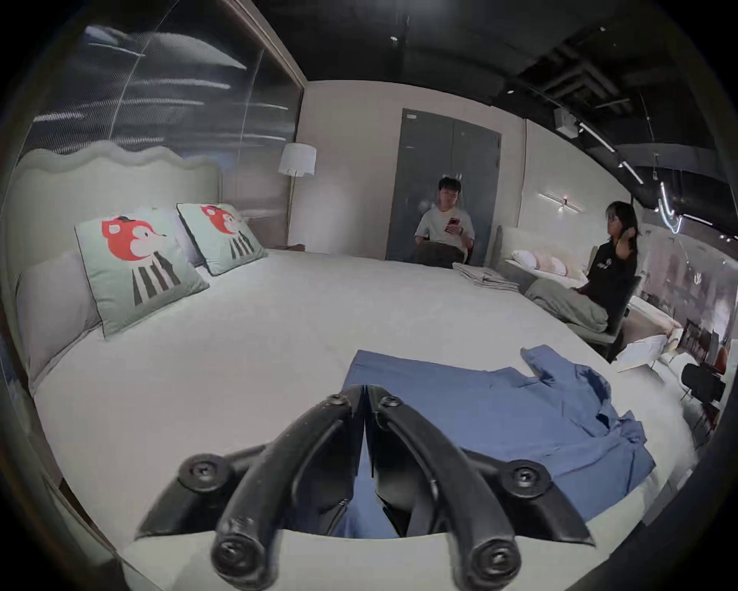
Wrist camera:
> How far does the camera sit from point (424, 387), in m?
Approximately 0.354 m
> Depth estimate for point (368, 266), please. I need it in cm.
Approximately 113.1 cm
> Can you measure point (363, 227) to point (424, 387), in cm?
Approximately 264.2 cm
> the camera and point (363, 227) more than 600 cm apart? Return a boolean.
False
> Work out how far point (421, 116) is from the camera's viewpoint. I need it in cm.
Approximately 221.5 cm
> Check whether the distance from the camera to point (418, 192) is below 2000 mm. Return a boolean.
False
